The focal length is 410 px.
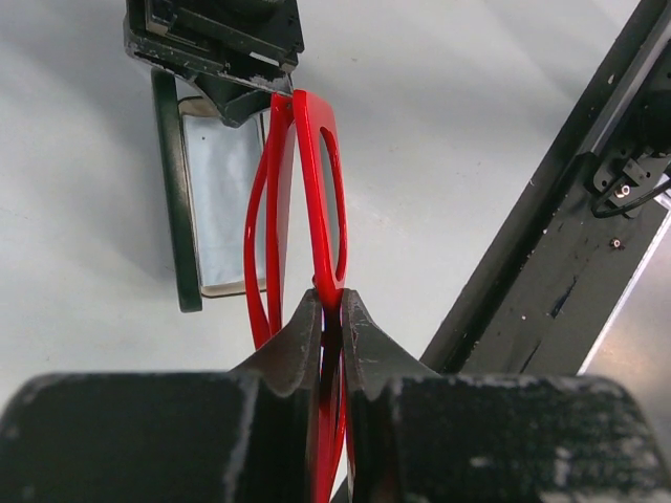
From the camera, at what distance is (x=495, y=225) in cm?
40.3

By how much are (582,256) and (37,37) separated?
1.726 ft

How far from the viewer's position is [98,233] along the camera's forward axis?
0.328 m

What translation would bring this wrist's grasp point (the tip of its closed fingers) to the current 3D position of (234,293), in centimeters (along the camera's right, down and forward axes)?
(-8.8, 1.6, 20.0)

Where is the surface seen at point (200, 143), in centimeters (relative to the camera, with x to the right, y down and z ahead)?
(-11.5, -9.3, 34.1)

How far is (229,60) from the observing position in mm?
238

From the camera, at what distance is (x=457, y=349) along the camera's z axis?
40.3 cm

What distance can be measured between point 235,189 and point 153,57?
13.8 centimetres

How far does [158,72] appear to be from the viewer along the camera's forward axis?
27.3 centimetres

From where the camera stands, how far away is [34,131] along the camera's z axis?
1.037 ft

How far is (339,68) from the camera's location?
1.199 ft

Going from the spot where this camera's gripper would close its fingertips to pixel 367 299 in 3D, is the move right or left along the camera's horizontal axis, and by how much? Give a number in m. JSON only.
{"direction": "right", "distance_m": 0.028}

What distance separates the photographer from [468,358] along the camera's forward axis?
40.0 cm

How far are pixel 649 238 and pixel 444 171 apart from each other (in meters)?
0.250

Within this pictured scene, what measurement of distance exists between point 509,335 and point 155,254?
0.340m

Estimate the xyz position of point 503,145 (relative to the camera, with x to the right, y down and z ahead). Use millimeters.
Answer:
(162, -108, 402)

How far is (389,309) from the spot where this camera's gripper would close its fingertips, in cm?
24.2

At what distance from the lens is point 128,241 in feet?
1.093

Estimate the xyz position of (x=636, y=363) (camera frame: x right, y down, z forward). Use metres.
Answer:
(0.329, 0.120, 0.448)

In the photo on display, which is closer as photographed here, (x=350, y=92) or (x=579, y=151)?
(x=350, y=92)

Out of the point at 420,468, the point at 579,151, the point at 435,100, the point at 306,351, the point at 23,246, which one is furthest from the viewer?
the point at 579,151

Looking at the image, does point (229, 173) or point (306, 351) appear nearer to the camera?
point (306, 351)

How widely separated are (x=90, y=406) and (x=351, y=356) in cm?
6.6

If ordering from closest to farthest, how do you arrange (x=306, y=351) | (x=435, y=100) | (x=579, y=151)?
(x=306, y=351)
(x=435, y=100)
(x=579, y=151)

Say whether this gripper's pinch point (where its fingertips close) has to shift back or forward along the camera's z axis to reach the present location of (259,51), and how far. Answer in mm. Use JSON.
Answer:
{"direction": "forward", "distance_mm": 90}

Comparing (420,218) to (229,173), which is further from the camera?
(420,218)
